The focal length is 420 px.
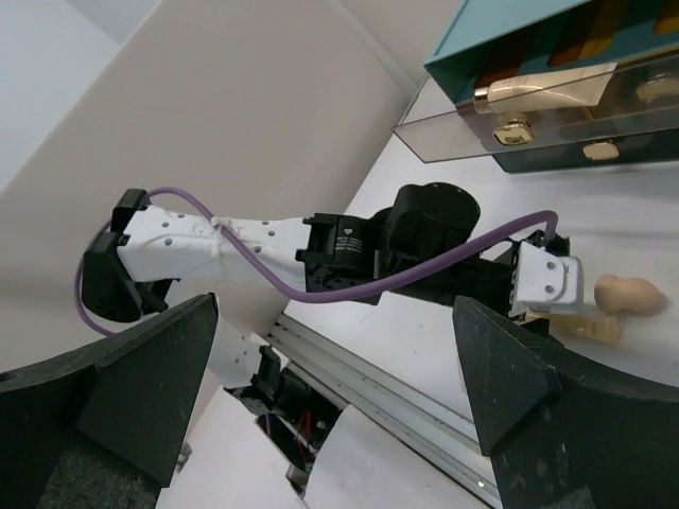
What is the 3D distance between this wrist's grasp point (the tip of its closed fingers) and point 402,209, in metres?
0.214

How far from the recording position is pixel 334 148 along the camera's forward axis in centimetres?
102.6

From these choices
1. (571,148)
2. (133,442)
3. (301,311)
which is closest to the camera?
(133,442)

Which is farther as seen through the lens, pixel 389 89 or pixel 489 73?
pixel 389 89

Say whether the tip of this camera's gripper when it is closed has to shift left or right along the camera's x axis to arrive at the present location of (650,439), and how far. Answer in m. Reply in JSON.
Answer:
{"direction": "right", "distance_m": 0.044}

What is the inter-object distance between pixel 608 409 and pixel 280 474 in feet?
2.262

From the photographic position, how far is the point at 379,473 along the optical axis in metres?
0.523

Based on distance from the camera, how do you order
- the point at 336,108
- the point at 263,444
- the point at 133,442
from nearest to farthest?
the point at 133,442 < the point at 263,444 < the point at 336,108

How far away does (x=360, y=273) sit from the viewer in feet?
1.255

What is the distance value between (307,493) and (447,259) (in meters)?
0.462

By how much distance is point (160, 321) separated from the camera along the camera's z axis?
112 mm

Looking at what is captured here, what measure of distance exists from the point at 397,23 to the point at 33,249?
88.5cm

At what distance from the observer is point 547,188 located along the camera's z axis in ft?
1.963

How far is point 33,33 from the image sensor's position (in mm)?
1760

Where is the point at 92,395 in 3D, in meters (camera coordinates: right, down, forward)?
(-0.049, 0.027, 0.079)

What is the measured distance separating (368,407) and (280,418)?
188 mm

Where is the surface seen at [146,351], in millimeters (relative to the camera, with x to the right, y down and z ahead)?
(-48, 24, 99)

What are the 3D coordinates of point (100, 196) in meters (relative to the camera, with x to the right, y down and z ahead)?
(-0.456, -0.101, 0.757)

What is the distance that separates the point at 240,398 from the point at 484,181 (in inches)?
20.45

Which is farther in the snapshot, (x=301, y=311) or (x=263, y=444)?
(x=301, y=311)

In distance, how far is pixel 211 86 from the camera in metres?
0.850

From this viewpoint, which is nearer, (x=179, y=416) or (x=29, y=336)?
(x=179, y=416)

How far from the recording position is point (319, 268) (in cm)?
38.3

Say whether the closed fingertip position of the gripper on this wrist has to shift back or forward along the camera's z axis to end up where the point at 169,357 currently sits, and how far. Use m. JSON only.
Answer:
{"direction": "back", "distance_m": 0.038}

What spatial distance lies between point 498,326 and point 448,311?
50.8cm

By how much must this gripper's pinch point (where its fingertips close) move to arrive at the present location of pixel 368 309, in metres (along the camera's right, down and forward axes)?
(0.040, 0.081, 0.579)

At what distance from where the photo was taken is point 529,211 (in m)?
0.596
